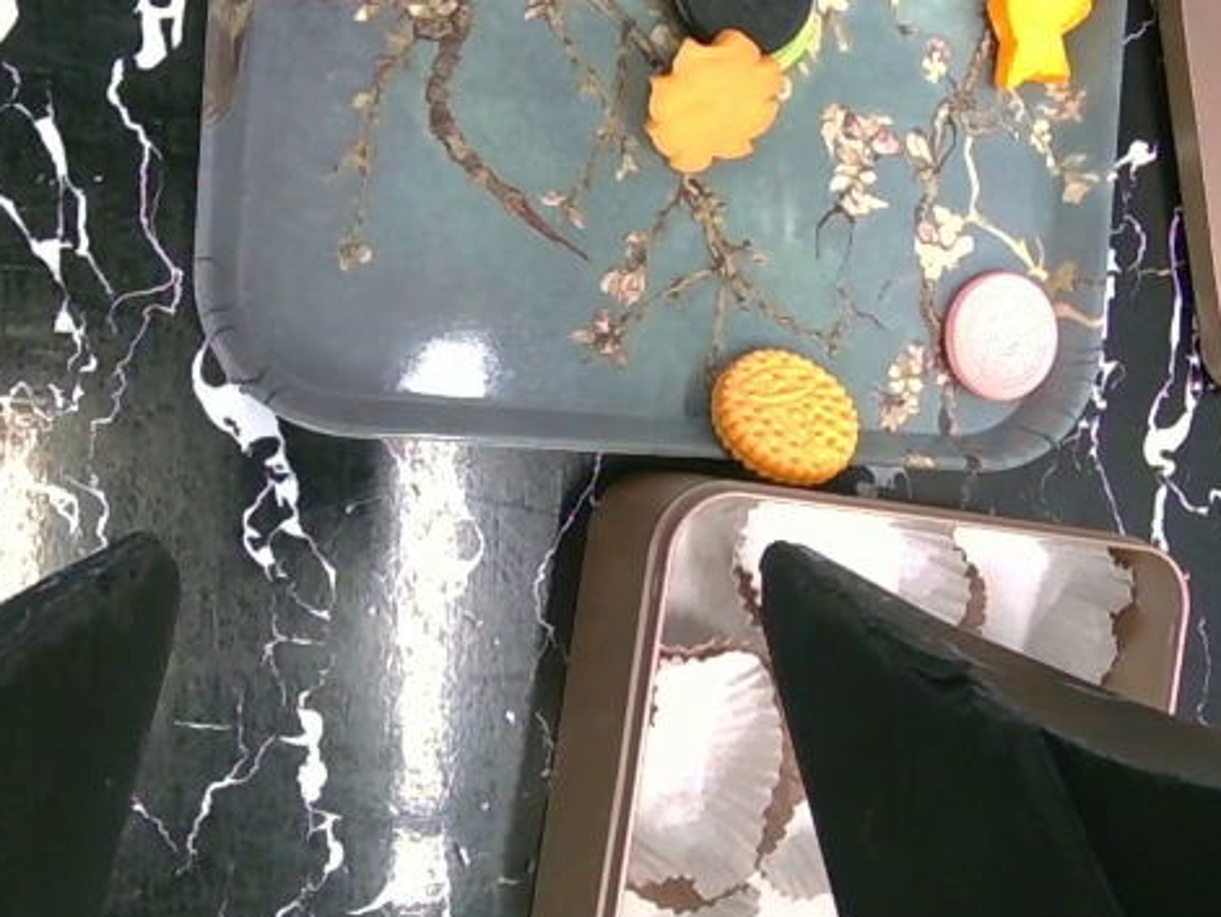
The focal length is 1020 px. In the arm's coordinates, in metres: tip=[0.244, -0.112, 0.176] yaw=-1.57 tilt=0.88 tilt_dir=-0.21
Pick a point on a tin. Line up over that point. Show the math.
Tin: at (601, 783)
Going straight down, the gripper lands at: (345, 478)
Error right in the image ≈ 0.069 m
Error up in the image ≈ -0.085 m
Image right, in the arm's axes = (cos(yaw), sin(yaw)) = (cos(-1.57), sin(-1.57)) = (0.001, -1.000)
Image up, in the arm's axes = (-sin(yaw), cos(yaw)) = (1.000, 0.001)
Move = error right · image right + error up · image up = 0.069 · (0.001, -1.000) + (-0.085) · (1.000, 0.001) = (-0.085, -0.069) m
New position = tip + move = (0.244, -0.112) + (-0.085, -0.069) = (0.159, -0.181) m
Distance to move = √((-0.085)² + (-0.069)²) = 0.109 m
Lined up already (within 0.02 m)? 0.109 ≥ 0.02, so no
